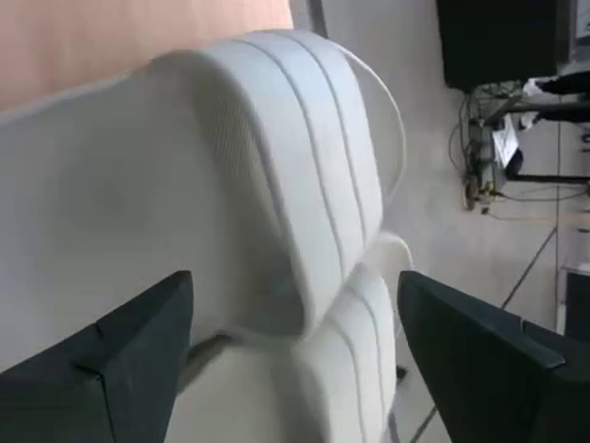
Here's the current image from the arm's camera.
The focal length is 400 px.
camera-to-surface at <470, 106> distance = 263.3cm.
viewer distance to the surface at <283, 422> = 17.6cm.
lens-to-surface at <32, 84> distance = 11.8cm.
